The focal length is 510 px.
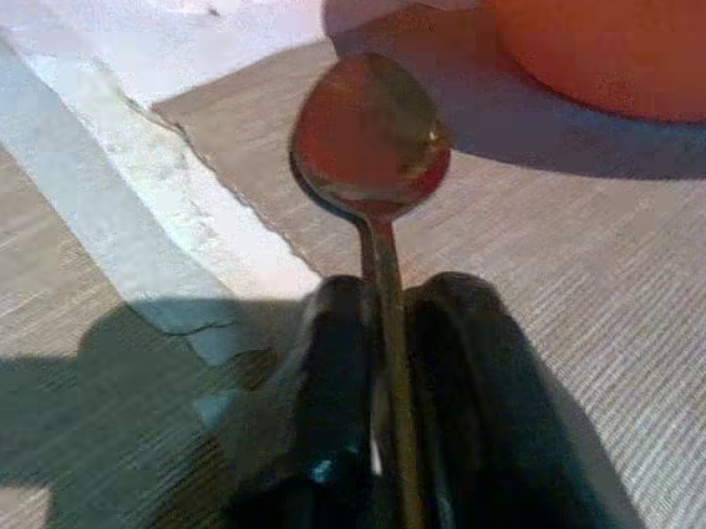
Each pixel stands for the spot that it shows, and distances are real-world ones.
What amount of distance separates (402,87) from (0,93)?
125mm

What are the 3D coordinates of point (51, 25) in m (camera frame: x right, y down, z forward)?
(-0.115, -0.091, 0.191)

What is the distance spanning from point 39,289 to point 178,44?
0.111 metres

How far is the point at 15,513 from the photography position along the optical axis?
0.267ft

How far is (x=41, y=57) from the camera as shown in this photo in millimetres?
173

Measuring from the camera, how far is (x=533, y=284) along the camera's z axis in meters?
0.110

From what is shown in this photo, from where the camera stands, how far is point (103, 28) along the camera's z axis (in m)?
0.189

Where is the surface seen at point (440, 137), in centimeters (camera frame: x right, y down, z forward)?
(2.4, -3.5, 13.9)

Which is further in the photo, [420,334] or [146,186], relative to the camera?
[146,186]

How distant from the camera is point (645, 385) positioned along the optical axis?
0.095m

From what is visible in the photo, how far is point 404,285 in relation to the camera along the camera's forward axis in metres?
0.113

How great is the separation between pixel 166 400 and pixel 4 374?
3.2 centimetres

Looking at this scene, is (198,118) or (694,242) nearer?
(694,242)

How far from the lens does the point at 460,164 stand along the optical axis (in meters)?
0.134

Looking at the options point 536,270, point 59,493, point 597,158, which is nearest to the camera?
point 59,493

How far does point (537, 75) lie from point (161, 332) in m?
0.127

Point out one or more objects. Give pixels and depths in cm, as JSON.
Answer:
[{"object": "spoon", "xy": [371, 140], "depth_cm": 13.9}]

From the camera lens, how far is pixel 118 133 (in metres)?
0.144
